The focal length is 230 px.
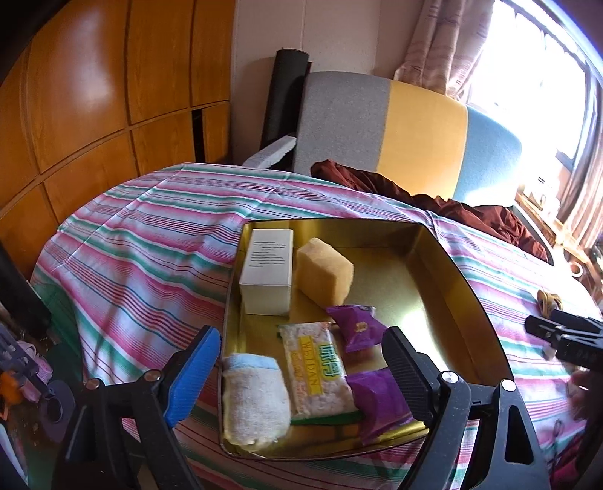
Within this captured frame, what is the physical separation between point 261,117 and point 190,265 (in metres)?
1.194

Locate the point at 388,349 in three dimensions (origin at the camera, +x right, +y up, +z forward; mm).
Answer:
(43, -42, 100)

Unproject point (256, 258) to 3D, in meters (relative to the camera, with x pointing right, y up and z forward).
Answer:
(-0.047, 0.006, 0.248)

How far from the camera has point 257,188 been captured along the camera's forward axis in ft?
1.595

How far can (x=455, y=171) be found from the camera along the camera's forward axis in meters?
0.801

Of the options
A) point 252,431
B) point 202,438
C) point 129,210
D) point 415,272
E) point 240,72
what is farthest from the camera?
point 240,72

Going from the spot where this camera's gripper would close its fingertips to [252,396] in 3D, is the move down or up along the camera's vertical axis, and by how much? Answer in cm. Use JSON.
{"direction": "down", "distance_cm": 5.8}

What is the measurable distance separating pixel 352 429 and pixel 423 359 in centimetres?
14.0

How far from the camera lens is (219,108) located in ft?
3.294

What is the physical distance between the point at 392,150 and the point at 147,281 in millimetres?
982

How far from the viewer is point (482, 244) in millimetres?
407

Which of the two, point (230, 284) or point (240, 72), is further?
point (240, 72)

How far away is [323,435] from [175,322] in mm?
197

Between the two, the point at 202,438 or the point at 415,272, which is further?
the point at 415,272

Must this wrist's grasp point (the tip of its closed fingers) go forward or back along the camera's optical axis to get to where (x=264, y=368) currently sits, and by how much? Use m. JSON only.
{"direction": "forward", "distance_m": 0.032}

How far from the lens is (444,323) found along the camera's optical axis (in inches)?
9.86

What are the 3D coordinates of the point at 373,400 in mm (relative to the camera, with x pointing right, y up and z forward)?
(58, -108, 153)

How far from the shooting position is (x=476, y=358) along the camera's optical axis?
0.652ft

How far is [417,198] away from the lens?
51.5 cm

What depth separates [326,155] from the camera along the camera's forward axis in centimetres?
94.2

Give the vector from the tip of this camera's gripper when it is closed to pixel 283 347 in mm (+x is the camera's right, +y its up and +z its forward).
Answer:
(-17, -52, 97)

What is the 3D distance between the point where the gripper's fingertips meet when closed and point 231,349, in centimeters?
9.4

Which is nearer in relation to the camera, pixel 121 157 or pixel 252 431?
pixel 252 431

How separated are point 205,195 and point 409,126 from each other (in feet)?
2.823

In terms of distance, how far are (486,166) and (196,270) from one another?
1.185 meters

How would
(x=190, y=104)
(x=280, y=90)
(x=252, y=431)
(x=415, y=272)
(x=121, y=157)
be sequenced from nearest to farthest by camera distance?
(x=252, y=431) < (x=415, y=272) < (x=121, y=157) < (x=190, y=104) < (x=280, y=90)

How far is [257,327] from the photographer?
0.794 ft
